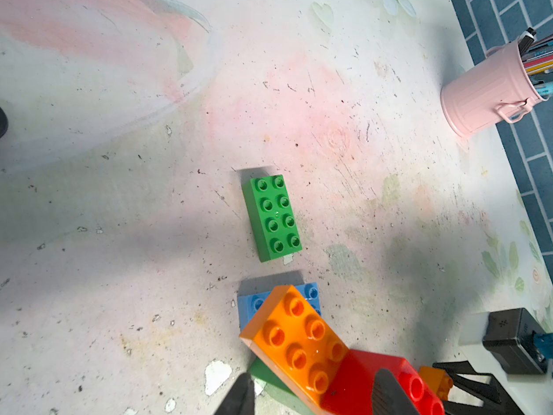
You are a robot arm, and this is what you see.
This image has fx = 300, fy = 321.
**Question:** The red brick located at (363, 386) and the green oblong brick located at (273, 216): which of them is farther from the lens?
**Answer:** the green oblong brick

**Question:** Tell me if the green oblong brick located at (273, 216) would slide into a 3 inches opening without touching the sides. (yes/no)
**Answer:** yes

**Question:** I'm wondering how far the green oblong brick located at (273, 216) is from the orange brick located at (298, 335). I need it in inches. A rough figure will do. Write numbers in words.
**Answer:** five inches

